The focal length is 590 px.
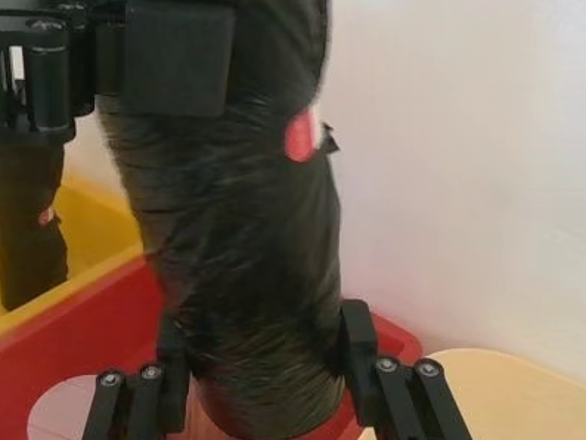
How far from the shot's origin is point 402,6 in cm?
29.4

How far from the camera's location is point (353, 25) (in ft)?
1.014

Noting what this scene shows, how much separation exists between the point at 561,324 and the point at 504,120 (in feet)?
0.363

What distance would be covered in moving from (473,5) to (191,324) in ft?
0.705

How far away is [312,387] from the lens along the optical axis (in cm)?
15.9

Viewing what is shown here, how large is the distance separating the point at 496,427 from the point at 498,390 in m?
0.024

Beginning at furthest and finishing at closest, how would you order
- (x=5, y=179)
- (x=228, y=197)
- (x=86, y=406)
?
(x=5, y=179)
(x=86, y=406)
(x=228, y=197)

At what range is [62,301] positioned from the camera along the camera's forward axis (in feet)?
1.053

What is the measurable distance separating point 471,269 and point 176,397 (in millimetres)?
221

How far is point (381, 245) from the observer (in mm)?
350

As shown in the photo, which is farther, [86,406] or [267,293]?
[86,406]

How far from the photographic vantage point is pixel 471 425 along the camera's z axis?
34.1 cm

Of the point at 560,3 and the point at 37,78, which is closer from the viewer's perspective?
the point at 37,78

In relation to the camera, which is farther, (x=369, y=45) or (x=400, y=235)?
(x=400, y=235)

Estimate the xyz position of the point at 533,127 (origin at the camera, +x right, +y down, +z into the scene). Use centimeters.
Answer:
(11.4, -4.4, 28.6)

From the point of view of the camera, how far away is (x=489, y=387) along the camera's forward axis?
12.95 inches

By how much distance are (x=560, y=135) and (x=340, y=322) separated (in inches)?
6.96

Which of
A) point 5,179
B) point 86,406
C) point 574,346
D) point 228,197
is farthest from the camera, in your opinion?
point 5,179

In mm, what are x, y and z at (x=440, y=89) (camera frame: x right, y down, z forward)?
(74, -66, 300)

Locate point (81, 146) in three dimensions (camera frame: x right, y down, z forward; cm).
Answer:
(-16.7, -5.8, 44.7)

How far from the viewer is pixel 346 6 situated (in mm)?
307

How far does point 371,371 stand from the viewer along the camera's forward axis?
154 millimetres

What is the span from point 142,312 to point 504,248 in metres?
0.221
